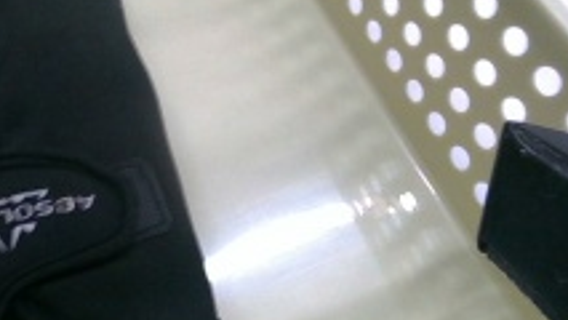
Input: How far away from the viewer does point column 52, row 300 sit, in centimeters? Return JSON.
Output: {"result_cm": 15.5}
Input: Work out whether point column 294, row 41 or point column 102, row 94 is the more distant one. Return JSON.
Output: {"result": "point column 294, row 41"}
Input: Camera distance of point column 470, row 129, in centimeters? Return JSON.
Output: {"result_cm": 21.1}
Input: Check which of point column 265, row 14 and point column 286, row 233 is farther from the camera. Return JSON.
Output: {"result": "point column 265, row 14"}
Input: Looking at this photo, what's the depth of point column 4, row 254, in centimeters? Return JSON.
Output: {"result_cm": 15.0}
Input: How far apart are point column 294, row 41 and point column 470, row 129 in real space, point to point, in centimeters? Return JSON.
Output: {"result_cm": 8.2}
